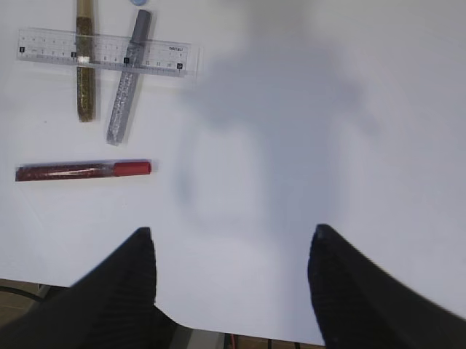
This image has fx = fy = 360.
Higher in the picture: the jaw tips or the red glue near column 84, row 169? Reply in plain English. The red glue near column 84, row 169 is higher in the picture.
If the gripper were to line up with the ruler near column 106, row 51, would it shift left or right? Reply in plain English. In this image, the ruler near column 106, row 51 sits on the gripper's left.
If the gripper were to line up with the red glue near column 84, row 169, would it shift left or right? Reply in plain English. In this image, the red glue near column 84, row 169 sits on the gripper's left.
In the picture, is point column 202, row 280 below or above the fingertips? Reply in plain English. Point column 202, row 280 appears below the fingertips in the picture.
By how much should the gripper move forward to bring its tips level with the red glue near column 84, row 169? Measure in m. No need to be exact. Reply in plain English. The approach-axis offset between the TCP and the red glue near column 84, row 169 is 0.21m.
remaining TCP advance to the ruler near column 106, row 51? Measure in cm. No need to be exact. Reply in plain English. The approach-axis offset between the TCP and the ruler near column 106, row 51 is 26cm.
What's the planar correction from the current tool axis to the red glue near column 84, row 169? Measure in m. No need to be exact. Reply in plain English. The in-plane displacement from the gripper axis to the red glue near column 84, row 169 amounts to 0.14m to the left and 0.08m down.
